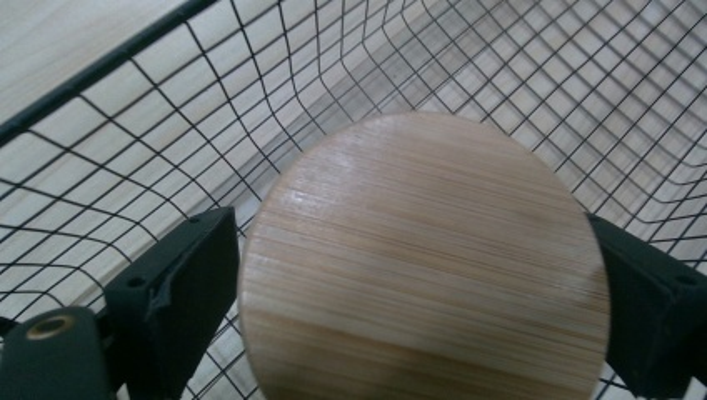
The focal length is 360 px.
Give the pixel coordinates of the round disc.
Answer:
(426, 267)

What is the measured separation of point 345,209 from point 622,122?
17.5 cm

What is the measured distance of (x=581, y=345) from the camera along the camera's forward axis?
6.4cm

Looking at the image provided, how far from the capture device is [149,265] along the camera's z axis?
65 millimetres

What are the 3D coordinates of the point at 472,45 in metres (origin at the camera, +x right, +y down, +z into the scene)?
(0.059, -0.076, 0.178)

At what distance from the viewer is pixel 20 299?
0.458 ft

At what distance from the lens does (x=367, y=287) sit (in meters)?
0.06

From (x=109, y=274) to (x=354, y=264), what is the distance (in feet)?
0.41

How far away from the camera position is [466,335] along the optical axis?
0.206 ft

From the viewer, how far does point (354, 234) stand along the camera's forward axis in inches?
2.54

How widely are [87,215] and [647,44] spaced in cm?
27.8

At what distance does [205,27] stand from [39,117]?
0.12 meters

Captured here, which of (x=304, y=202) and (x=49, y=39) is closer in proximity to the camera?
(x=304, y=202)

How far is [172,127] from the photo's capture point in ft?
0.52

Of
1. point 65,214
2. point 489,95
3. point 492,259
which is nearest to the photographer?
point 492,259

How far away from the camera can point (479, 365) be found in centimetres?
6.2

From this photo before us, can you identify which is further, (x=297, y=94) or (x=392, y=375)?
(x=297, y=94)

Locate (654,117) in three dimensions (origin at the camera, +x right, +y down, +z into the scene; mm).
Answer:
(148, -41, 176)
